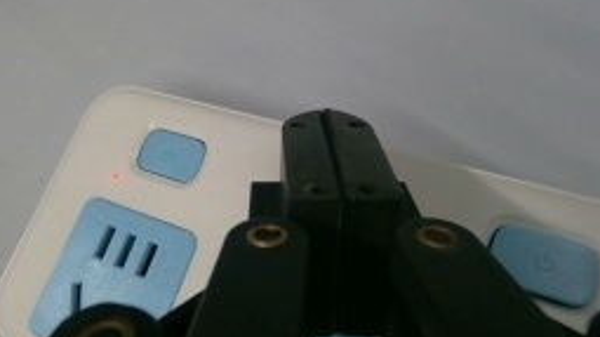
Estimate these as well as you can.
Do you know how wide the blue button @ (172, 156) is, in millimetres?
about 11 millimeters
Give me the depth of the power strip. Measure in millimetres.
about 122 millimeters
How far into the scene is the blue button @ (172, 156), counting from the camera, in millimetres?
about 125 millimeters
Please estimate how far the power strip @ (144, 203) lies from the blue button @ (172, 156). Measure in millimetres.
about 13 millimeters
